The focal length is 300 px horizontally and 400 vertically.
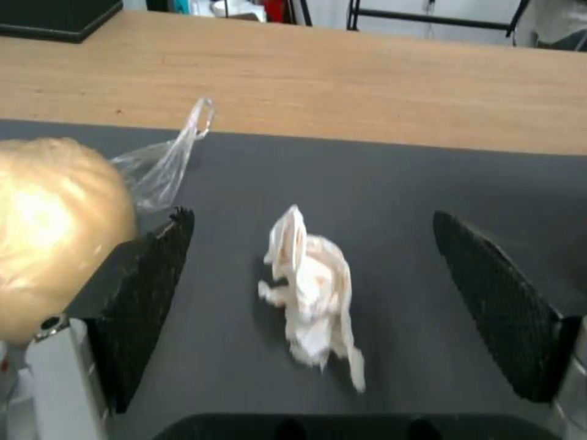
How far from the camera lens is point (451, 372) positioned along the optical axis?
147 mm

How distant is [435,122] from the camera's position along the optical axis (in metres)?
0.297

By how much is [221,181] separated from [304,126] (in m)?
0.094

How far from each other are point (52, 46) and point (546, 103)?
1.918 ft

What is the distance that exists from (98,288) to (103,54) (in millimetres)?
347

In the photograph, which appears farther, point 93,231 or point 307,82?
point 307,82

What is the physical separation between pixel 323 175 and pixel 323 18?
8.508 feet

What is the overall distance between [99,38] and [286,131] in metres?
0.278

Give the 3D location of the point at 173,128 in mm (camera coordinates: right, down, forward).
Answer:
(-106, -61, 263)

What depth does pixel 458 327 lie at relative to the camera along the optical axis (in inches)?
6.40

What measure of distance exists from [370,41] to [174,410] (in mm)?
414

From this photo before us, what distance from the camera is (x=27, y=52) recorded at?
1.073 ft

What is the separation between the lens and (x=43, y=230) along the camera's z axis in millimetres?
121

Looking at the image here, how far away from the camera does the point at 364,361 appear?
147 millimetres

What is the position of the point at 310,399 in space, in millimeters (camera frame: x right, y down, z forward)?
(8, 62, 134)

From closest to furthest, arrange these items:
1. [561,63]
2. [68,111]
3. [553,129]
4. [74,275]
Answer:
[74,275] → [68,111] → [553,129] → [561,63]

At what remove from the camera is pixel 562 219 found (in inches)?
8.89

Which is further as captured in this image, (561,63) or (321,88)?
(561,63)

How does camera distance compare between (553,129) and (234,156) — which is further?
(553,129)

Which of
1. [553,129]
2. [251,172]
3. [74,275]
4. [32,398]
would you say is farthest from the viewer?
[553,129]

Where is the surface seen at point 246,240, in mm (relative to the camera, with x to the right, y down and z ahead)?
(-29, 10, 184)

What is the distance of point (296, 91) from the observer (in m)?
0.310

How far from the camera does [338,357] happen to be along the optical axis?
0.482ft
